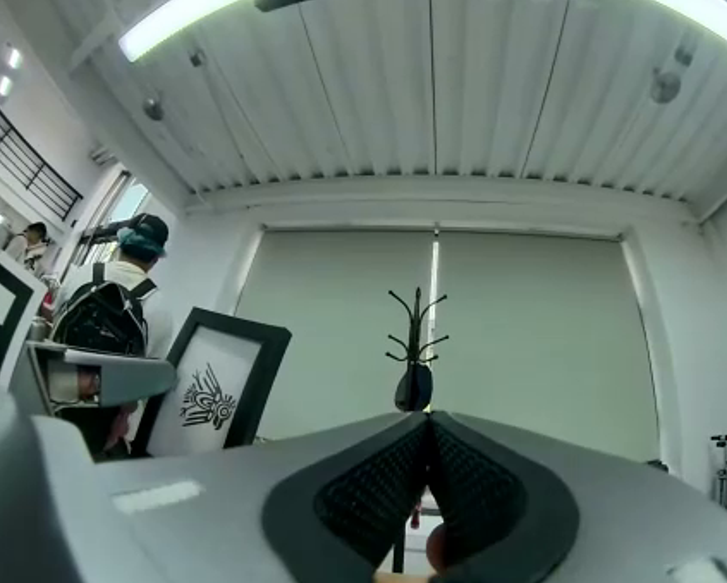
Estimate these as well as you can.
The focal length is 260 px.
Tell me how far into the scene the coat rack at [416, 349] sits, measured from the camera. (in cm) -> Depth: 125.9 centimetres.
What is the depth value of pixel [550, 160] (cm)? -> I'd say 154.0 centimetres.
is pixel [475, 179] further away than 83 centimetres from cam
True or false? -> True.
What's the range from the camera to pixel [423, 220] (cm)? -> 211.0 centimetres or so.
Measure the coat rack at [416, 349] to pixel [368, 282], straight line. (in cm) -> Estimated: 94.5 centimetres.
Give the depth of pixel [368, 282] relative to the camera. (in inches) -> Pixel [368, 282] sits about 82.9 inches away.
